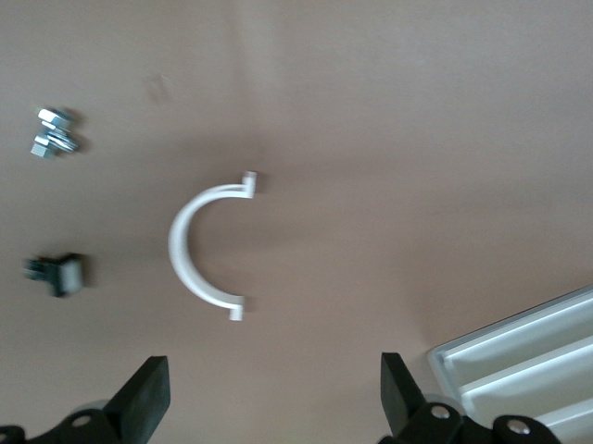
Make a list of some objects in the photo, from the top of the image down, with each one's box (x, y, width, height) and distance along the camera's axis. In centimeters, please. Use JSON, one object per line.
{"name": "silver metal fitting", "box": [31, 109, 48, 50], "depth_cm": 40.4}
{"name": "white curved plastic part", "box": [169, 171, 88, 150], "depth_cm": 45.6}
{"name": "white plastic tray", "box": [429, 286, 164, 158], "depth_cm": 42.3}

